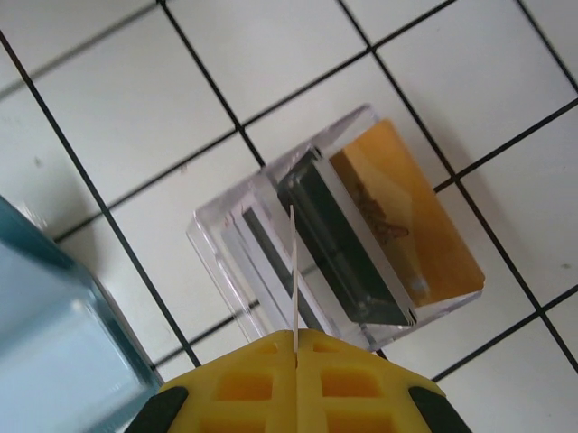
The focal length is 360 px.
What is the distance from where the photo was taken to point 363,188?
0.565 ft

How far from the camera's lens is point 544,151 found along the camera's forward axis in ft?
0.74

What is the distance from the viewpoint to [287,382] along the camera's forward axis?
0.07 meters

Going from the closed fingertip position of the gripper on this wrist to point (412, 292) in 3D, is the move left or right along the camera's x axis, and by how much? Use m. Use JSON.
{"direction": "right", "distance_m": 0.058}

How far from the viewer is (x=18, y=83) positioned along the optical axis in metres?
0.23

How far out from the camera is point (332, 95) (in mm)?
228

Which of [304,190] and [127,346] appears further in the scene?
[127,346]

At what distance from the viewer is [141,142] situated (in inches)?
8.89

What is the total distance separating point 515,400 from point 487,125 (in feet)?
0.57

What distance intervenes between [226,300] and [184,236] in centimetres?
4.8

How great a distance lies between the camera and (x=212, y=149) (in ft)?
0.74

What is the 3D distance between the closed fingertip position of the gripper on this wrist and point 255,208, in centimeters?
9.3

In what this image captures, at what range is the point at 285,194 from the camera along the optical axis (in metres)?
0.18

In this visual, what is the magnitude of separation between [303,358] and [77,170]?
0.21m

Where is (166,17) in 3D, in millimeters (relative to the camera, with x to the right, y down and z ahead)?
(-79, -132, 230)

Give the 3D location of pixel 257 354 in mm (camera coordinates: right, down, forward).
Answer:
(-7, 29, 77)

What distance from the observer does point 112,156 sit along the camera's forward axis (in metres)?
0.23

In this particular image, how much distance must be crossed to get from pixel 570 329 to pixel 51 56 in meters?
0.37

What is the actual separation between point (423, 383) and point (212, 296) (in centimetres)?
17.5

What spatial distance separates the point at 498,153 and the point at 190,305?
0.717ft

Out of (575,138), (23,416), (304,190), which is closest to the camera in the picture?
(304,190)

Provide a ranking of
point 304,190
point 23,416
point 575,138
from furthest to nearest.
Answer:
1. point 575,138
2. point 23,416
3. point 304,190

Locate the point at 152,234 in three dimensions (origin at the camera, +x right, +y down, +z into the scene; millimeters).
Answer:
(-86, 9, 223)

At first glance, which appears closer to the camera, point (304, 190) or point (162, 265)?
point (304, 190)

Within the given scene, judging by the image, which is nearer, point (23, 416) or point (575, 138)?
point (23, 416)

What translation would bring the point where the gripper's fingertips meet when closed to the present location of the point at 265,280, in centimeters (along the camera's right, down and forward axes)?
(-1.4, -0.2, 9.8)

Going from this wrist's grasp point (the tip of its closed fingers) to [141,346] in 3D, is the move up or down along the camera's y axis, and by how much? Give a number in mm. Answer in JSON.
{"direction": "down", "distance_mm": 44}
